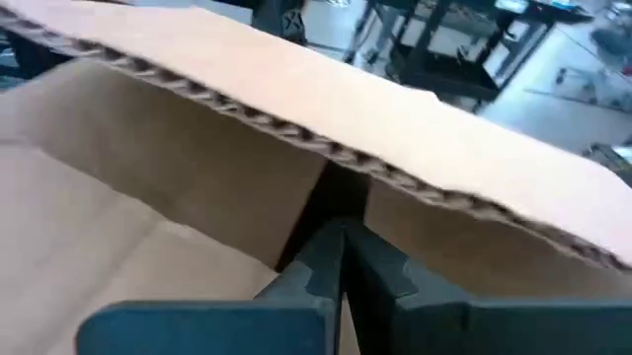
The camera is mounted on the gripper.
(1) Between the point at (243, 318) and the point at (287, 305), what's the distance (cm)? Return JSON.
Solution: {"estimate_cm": 0.5}
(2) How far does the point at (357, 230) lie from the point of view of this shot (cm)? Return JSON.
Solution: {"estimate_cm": 9.3}
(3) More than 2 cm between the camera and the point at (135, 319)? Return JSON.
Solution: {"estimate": true}
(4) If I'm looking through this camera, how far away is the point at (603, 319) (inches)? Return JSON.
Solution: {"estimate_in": 1.4}
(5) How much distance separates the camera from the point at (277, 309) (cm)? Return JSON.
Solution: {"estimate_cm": 3.4}
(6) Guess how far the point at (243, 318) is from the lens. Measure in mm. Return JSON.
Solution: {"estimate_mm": 34}
